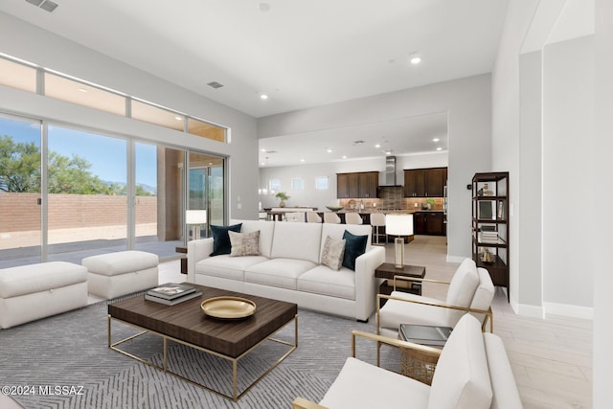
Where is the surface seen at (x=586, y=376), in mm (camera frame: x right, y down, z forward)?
(1947, 1198, 2076)

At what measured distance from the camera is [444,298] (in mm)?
3609

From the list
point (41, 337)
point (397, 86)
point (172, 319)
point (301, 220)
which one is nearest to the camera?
point (172, 319)

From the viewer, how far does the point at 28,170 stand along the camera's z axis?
4.04 metres

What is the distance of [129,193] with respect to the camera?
5258 millimetres

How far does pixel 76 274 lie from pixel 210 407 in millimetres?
2436

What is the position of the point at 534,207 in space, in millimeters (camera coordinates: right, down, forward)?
(2351, 30, 3074)

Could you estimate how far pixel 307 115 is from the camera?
282 inches

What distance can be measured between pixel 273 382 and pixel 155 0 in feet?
13.2

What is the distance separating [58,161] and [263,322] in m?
4.32

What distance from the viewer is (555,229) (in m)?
3.21

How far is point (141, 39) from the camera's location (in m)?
4.20

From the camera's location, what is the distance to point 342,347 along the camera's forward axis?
247 centimetres

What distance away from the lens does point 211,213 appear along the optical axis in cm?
702

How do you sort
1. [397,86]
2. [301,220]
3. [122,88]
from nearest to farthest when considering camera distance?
[122,88] → [397,86] → [301,220]

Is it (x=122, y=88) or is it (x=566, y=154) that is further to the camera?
(x=122, y=88)

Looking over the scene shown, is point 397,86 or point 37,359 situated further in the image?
point 397,86

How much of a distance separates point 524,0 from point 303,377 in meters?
3.87

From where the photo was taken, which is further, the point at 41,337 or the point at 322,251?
the point at 322,251

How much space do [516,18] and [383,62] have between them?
199cm

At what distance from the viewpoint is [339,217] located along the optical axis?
29.1ft

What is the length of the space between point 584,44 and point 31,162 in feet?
22.3

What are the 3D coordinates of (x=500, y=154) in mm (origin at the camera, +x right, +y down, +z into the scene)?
(2807, -721, 4324)
